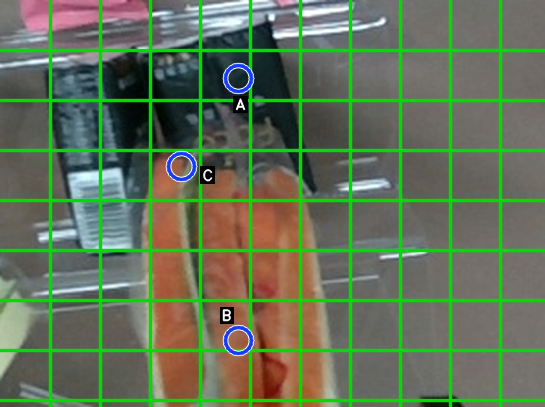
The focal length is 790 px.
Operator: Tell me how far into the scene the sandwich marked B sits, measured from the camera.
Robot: 205 millimeters.
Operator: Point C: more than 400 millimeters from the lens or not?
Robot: Nope.
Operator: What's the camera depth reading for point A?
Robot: 301 millimeters.
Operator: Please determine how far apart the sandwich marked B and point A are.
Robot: 127 millimeters.
